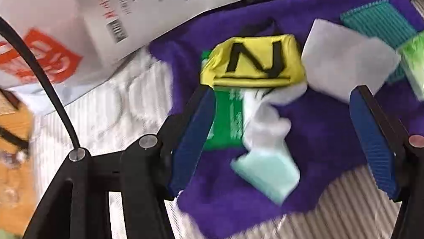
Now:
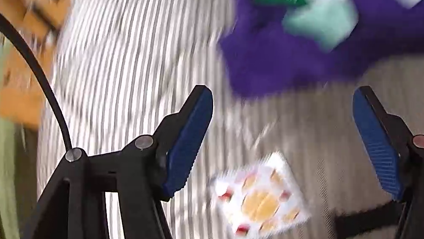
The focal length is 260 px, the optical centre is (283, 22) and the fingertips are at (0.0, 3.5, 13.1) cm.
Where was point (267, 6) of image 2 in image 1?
[214, 150]
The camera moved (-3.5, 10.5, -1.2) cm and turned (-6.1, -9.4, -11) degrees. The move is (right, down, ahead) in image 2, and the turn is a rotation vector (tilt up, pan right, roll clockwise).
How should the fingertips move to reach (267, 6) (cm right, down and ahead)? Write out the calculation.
Same point in image 1: (214, 150)
Lens distortion: too large to triangulate
Depth: about 25.1 cm
Right of the camera = (x - centre x) * depth / focal length = (267 - 283) * 25.1 / 260 = -1.5 cm
Down from the camera = (y - centre y) * depth / focal length = (6 - 22) * 25.1 / 260 = -1.5 cm
Offset = (right, down, depth) - fingertips = (-1.5, -1.5, 25.1) - (0.0, 3.5, 13.1) = (-1.5, -5.0, 12.0) cm
If I closed now, would that point be between the fingertips? no
